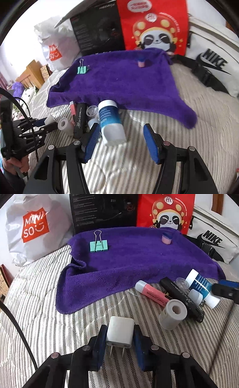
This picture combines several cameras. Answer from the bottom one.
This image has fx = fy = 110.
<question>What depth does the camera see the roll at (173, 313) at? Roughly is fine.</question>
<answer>About 4 inches</answer>
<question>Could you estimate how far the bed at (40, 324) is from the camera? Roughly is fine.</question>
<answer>About 5 inches</answer>
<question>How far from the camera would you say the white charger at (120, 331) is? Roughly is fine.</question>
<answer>About 4 inches</answer>
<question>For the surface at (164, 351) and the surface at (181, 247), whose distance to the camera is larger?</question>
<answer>The surface at (181, 247)</answer>
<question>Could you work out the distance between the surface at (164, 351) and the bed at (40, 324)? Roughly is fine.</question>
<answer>About 7 inches</answer>
